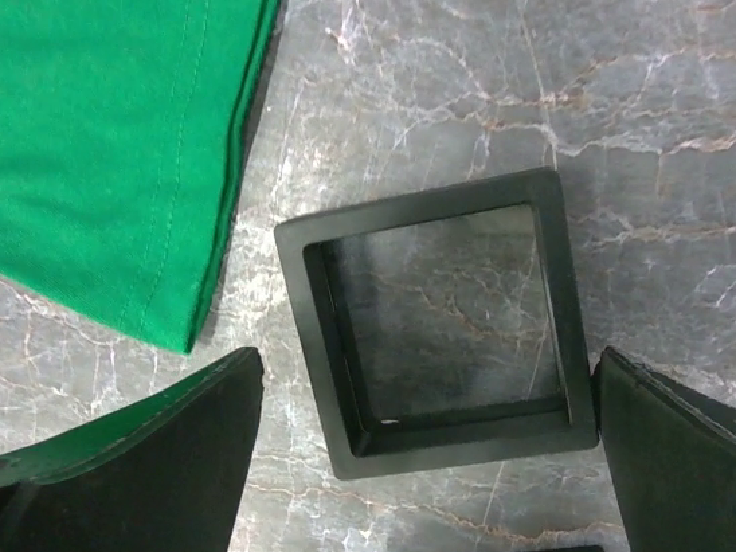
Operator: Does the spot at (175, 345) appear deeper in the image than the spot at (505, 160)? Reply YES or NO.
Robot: YES.
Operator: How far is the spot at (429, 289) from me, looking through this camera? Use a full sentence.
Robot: The distance from the camera to the spot at (429, 289) is 15.9 cm.
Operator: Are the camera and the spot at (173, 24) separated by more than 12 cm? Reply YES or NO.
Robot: YES.
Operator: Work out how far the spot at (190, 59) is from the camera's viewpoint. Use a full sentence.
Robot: As far as I can tell, the spot at (190, 59) is 16.1 cm from the camera.
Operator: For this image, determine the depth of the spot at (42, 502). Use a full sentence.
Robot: Seen from the camera, the spot at (42, 502) lies at a depth of 6.9 cm.
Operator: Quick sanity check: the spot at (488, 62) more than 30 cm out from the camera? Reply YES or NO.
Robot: NO.
